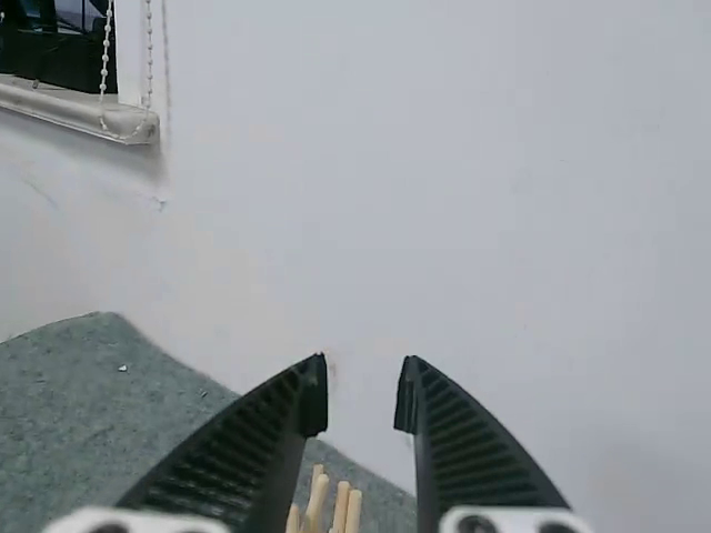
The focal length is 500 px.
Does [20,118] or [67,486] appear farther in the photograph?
[20,118]

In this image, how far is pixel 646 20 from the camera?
298 millimetres

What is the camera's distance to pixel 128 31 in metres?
0.518

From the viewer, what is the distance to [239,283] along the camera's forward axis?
534 mm

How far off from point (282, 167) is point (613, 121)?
10.88 inches

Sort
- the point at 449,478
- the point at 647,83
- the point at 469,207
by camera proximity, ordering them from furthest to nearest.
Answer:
the point at 469,207
the point at 647,83
the point at 449,478

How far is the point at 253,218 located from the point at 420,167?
189 millimetres

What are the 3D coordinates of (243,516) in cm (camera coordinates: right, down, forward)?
(-1.9, 3.8, 7.7)

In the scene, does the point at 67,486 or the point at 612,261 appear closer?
the point at 612,261

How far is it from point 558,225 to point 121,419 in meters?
0.440

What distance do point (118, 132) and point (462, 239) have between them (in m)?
0.383

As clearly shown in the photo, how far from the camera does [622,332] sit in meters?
0.351

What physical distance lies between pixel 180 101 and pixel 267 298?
21.7cm

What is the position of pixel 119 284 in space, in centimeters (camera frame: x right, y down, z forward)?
(-31.6, 2.2, 64.4)

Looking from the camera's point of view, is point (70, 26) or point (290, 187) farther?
point (70, 26)

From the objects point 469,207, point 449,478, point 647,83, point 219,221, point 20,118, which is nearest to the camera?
point 449,478

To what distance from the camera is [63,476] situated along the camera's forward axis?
42.4 centimetres

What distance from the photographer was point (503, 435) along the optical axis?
0.094 metres

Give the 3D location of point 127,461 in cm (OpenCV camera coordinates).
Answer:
(-21.4, 17.4, 45.0)

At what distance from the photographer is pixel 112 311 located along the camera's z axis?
2.191 ft

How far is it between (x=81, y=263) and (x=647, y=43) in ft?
2.227

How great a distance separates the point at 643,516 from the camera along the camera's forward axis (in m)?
0.378

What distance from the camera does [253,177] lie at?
19.12 inches
